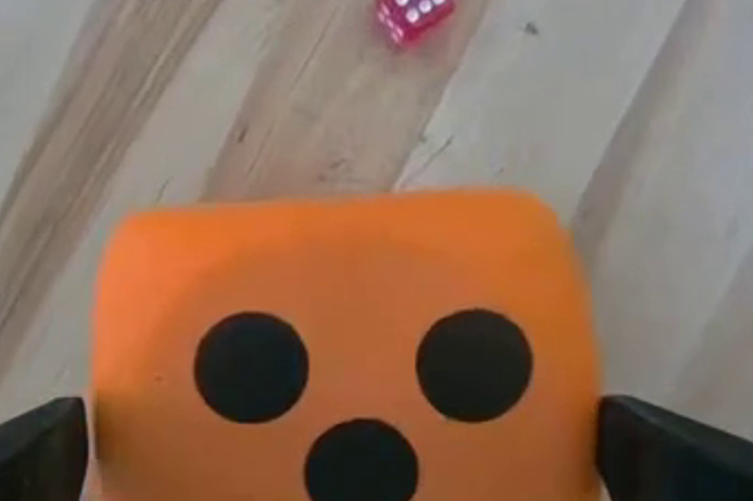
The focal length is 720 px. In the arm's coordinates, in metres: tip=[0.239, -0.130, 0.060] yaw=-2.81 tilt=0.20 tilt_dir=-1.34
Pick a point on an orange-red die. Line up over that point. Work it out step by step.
Orange-red die: pixel (345, 338)
Going straight down, the gripper lands at: (346, 422)
Offset right in the image ≈ 0.000 m
Offset up in the image ≈ 0.014 m
Image right, in the arm's axes = (cos(yaw), sin(yaw)) = (cos(-2.81), sin(-2.81)) = (-0.946, -0.326)
Image up, in the arm's axes = (-sin(yaw), cos(yaw)) = (0.326, -0.946)
Move = offset right × image right + offset up × image up = 0.000 × (-0.946, -0.326) + 0.014 × (0.326, -0.946) = (0.005, -0.013) m
Target = tip + move = (0.239, -0.130) + (0.005, -0.013) = (0.244, -0.143) m
Distance to move = √(0.005² + (-0.013)²) = 0.014 m
Lined up already (within 0.02 m)? 0.014 < 0.02, so yes
